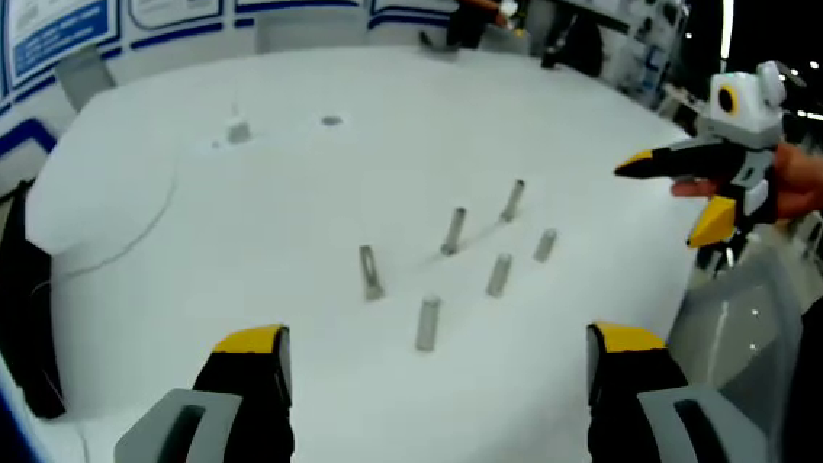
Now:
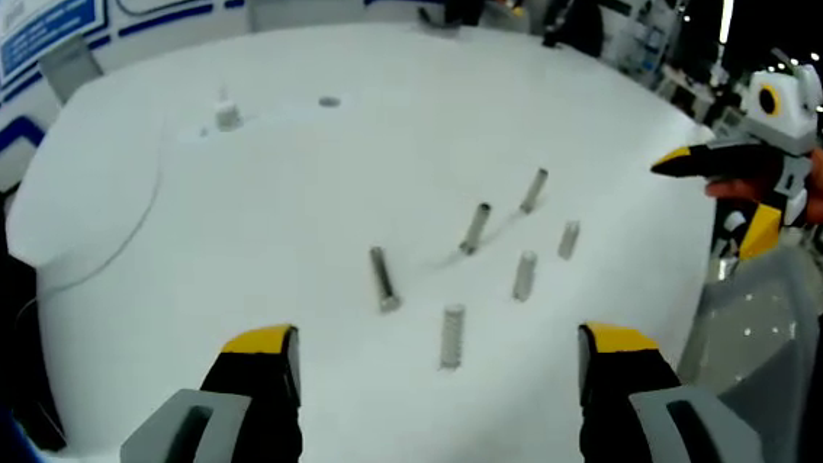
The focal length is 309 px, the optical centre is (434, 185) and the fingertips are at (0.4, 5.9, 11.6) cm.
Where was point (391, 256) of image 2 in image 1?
[378, 254]
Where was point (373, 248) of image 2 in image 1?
[362, 247]
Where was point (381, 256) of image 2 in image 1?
[368, 254]
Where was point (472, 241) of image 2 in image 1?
[452, 244]
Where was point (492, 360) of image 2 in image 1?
[465, 347]
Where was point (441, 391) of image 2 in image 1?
[417, 371]
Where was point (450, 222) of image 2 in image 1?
[434, 226]
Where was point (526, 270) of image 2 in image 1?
[501, 270]
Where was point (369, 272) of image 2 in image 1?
[358, 265]
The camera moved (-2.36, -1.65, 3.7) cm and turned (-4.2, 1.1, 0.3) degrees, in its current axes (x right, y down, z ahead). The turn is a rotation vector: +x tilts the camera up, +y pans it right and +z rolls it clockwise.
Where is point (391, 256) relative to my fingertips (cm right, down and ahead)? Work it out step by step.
In image 1: (378, 254)
Lens distortion: small
Without the rotation = (378, 254) rotated by (4.2, -1.1, -0.3) degrees = (373, 231)
Parallax in y = 231 - 256 = -25 px
Pixels from centre = 231 - 185 = 46 px
Depth = (focal length * move down - pixels from centre * move ahead) / parallax = (309 * (-1.65) - 46 * 3.7) / (-25) = (-509.85 - 170.2) / (-25) = -680.05 / (-25) = 27.2 cm
Right of the camera ~ -3.9 cm
Down from the camera ~ 6.4 cm
Offset = (right, down, depth) - fingertips = (-3.9, 6.4, 27.2) - (0.4, 5.9, 11.6) = (-4.3, 0.5, 15.6) cm
Is that point where the fingertips would close? no
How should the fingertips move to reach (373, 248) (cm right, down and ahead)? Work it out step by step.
In image 1: (362, 247)
Lens distortion: small
Without the rotation = (362, 247) rotated by (4.2, -1.1, -0.3) degrees = (357, 224)
Parallax in y = 224 - 248 = -24 px
Pixels from centre = 224 - 185 = 39 px
Depth = (focal length * move down - pixels from centre * move ahead) / parallax = (309 * (-1.65) - 39 * 3.7) / (-24) = (-509.85 - 144.3) / (-24) = -654.15 / (-24) = 27.3 cm
Right of the camera ~ -5.5 cm
Down from the camera ~ 5.8 cm
Offset = (right, down, depth) - fingertips = (-5.5, 5.8, 27.3) - (0.4, 5.9, 11.6) = (-5.9, -0.1, 15.7) cm
Is that point where the fingertips would close? no
